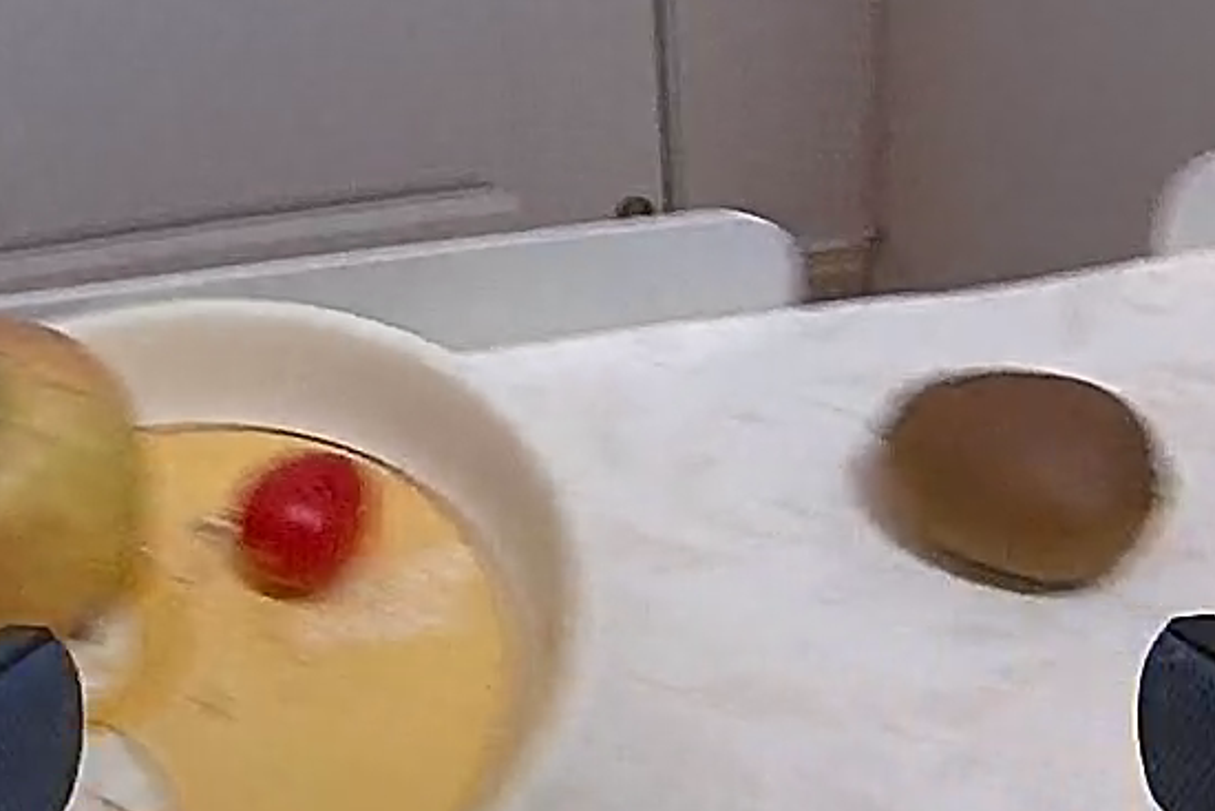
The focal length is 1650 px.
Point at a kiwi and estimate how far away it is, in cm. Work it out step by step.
Location: (1023, 476)
Endpoints: (869, 481), (1163, 481)
Apparent span = 1163 - 869 = 294 px
Physical span ≈ 6.7 cm
Distance from the camera = focal length · physical span / apparent span = 1650 · 6.7 / 294 = 37.6 cm
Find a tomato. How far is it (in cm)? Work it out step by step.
Location: (303, 520)
Endpoints: (304, 449), (304, 602)
Apparent span = 602 - 449 = 153 px
Physical span ≈ 3.4 cm
Distance from the camera = focal length · physical span / apparent span = 1650 · 3.4 / 153 = 36.7 cm
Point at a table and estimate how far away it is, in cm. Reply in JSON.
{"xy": [769, 721], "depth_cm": 33.5}
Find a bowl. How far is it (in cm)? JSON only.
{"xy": [513, 502], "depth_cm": 36.1}
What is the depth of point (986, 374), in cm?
37.1
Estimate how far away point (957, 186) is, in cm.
126.0
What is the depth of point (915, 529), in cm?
37.7
